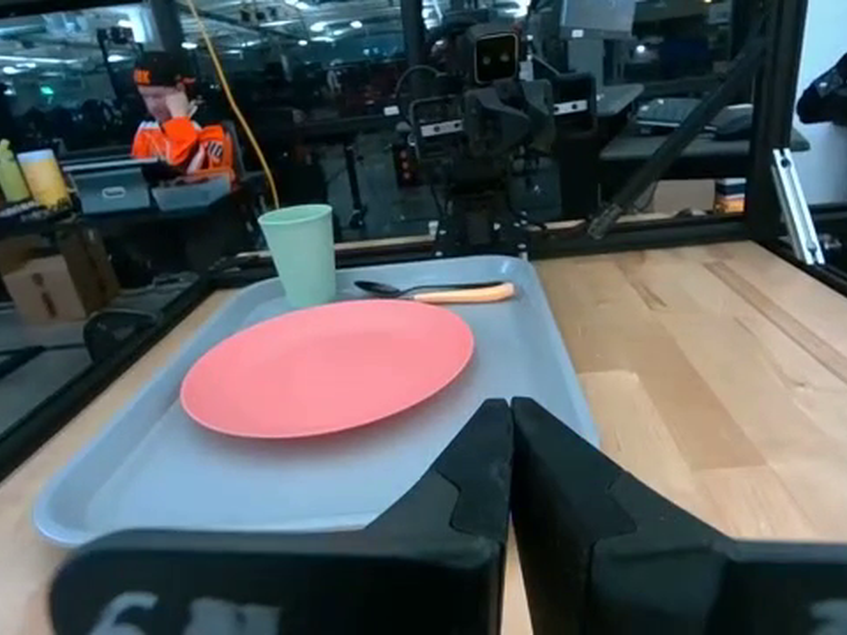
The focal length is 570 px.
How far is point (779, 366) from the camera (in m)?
0.450
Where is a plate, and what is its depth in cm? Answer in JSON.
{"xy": [336, 364], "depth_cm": 51.5}
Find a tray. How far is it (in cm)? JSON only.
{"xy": [163, 475], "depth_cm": 39.4}
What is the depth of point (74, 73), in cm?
279.6
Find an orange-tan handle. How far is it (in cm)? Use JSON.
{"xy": [470, 297], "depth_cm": 62.1}
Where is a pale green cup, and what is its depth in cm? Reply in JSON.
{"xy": [297, 226], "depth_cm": 61.7}
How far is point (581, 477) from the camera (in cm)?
7.2
